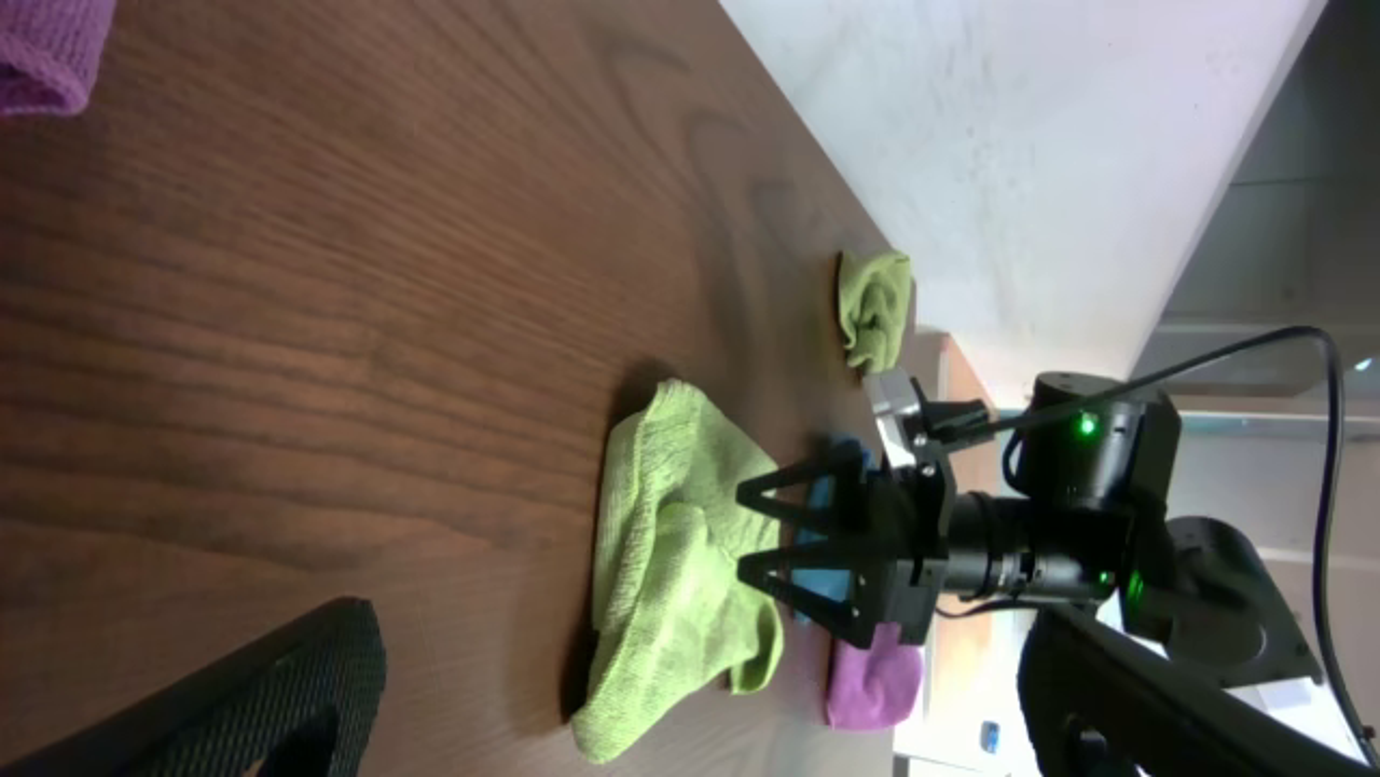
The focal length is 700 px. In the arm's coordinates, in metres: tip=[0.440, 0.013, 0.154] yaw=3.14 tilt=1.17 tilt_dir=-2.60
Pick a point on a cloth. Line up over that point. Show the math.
Cloth: pixel (671, 538)
Where the gripper would land: (85, 533)
Gap right in the image ≈ 0.237 m
Gap up in the image ≈ -0.034 m
Image right, in the arm's axes = (cos(yaw), sin(yaw)) = (cos(3.14), sin(3.14)) = (-1.000, 0.002)
Image up, in the arm's axes = (-sin(yaw), cos(yaw)) = (-0.002, -1.000)
Move = gap right × image right + gap up × image up = 0.237 × (-1.000, 0.002) + (-0.034) × (-0.002, -1.000) = (-0.237, 0.034) m
Target = tip + move = (0.440, 0.013) + (-0.237, 0.034) = (0.203, 0.047) m
Length of the move = √((-0.237)² + 0.034²) = 0.239 m
Already lined up (within 0.02 m)? 0.239 ≥ 0.02, so no
